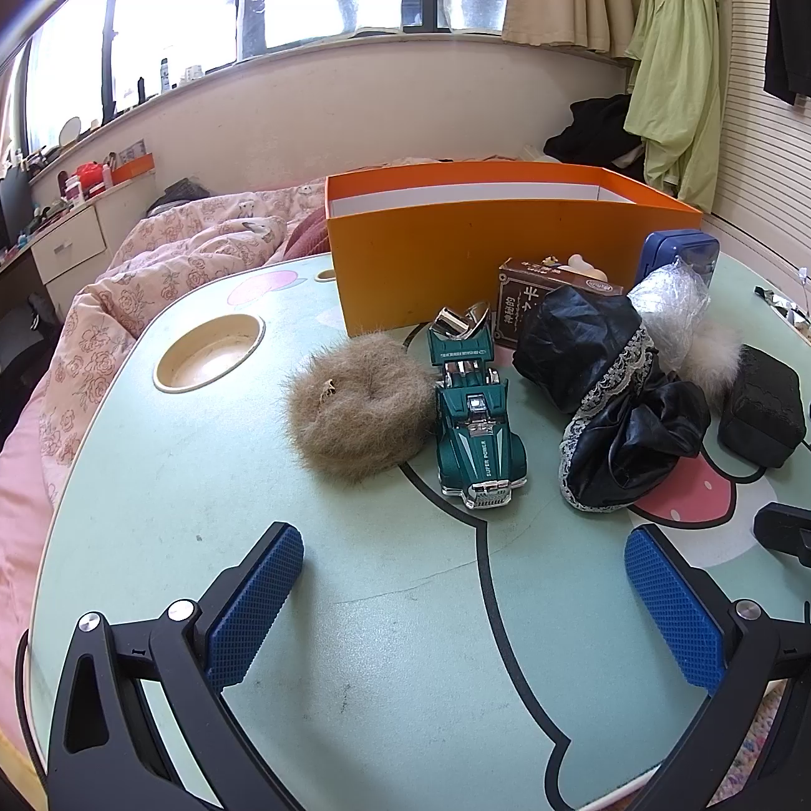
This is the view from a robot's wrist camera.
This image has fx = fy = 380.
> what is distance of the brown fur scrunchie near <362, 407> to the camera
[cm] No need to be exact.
about 12 cm
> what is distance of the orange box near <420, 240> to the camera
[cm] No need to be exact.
about 17 cm
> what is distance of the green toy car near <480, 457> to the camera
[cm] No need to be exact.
about 12 cm
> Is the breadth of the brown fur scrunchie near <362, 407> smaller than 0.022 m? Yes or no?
no
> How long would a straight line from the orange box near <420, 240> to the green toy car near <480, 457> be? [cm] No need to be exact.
about 11 cm
